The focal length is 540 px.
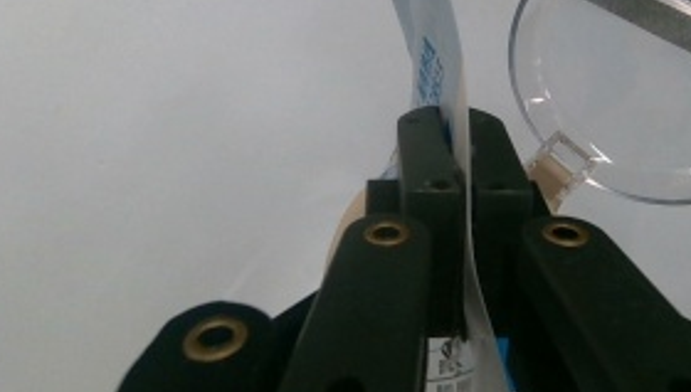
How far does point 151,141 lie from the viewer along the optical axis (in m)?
0.268

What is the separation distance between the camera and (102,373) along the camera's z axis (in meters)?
0.223

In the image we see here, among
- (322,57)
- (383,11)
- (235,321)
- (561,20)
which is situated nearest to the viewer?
(235,321)

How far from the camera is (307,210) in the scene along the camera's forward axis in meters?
0.262

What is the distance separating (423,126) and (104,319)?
0.175m

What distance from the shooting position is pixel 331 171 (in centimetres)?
27.2

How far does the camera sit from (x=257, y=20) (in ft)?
1.008

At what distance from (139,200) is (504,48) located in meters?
0.226

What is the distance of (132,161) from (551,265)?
9.16 inches

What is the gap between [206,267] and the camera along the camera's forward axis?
0.803 feet

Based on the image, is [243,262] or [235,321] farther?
[243,262]

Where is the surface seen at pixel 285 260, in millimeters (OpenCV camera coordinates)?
(-27, 29, 250)

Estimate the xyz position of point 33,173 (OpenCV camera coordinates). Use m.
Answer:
(-0.138, -0.011, 0.254)

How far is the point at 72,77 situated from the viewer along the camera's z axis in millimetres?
278

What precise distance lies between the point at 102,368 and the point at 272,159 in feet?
0.374

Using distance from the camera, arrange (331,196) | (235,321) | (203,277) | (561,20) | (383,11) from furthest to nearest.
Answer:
(383,11) → (331,196) → (203,277) → (561,20) → (235,321)

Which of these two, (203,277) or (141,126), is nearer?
(203,277)

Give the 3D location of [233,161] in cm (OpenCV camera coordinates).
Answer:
(-5.4, -1.7, 26.8)

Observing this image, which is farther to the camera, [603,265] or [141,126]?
[141,126]

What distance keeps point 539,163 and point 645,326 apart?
4.84 inches

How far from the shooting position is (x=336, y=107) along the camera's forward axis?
0.289 metres

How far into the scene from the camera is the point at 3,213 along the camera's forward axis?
246 millimetres

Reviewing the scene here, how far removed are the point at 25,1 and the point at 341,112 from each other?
175 mm
